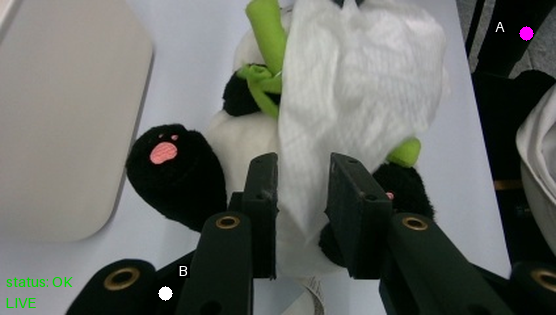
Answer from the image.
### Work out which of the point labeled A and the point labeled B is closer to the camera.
the point labeled B

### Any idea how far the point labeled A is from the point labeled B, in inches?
22.5 inches

